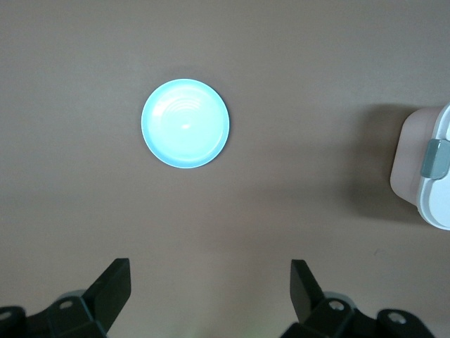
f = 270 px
Does the width of the blue plate exceed 10in? True or false?
false
So how far away from us is the blue plate in this picture?
23.1in
